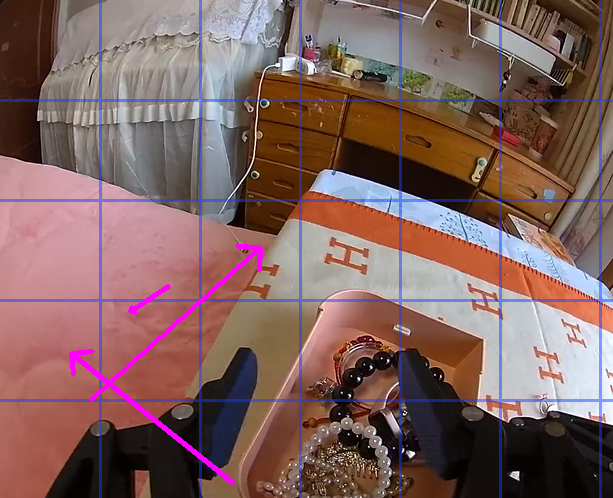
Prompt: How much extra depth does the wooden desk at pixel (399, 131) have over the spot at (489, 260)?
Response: It's 50.4 centimeters farther away.

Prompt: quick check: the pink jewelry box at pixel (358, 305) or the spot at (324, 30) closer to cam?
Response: The pink jewelry box at pixel (358, 305), by the look of it.

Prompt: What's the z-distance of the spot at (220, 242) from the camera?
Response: About 50.4 centimeters.

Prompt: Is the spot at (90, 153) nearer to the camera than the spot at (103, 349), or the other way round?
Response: Should be the spot at (103, 349).

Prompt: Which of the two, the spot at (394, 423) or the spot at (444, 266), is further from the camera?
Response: My answer is the spot at (444, 266).

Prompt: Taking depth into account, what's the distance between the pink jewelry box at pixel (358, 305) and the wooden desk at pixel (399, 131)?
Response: It comes to 80.8 centimeters.

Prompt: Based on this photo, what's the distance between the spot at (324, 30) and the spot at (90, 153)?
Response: It's about 127.2 centimeters.

